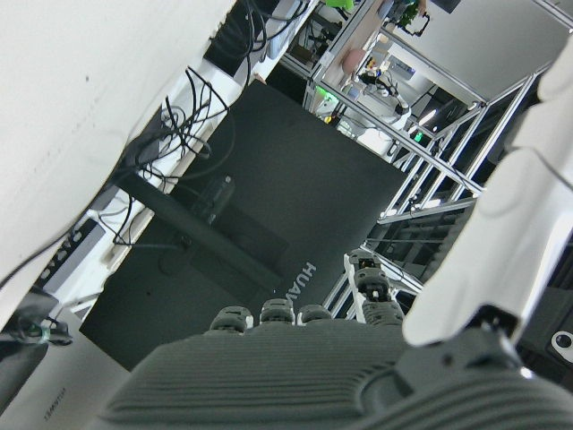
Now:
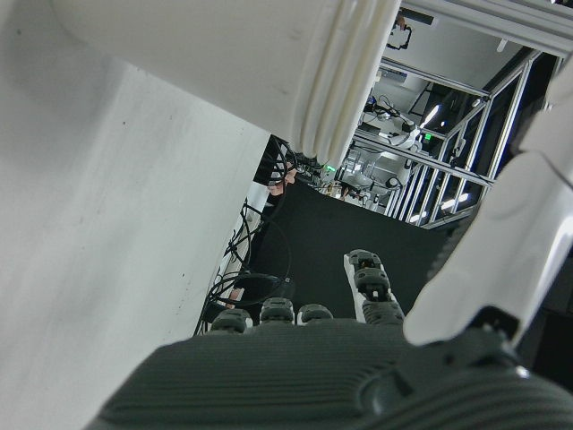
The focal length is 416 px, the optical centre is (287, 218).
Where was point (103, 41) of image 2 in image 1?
out of view
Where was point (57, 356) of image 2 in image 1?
out of view
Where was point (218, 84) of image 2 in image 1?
out of view
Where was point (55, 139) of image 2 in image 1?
out of view
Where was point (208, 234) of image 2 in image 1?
[133, 52]
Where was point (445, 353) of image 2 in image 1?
on the gripper
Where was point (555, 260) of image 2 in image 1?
on the gripper
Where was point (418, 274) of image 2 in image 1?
[366, 204]
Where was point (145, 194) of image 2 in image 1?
out of view
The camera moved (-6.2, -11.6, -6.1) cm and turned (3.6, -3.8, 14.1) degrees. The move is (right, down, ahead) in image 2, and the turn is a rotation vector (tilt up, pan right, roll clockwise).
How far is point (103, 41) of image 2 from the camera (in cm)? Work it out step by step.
In image 1: out of view, so can't triangulate
Depth by eye ~ 16.7 cm
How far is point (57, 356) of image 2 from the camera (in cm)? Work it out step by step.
In image 1: out of view, so can't triangulate
Depth by eye ~ 25.3 cm
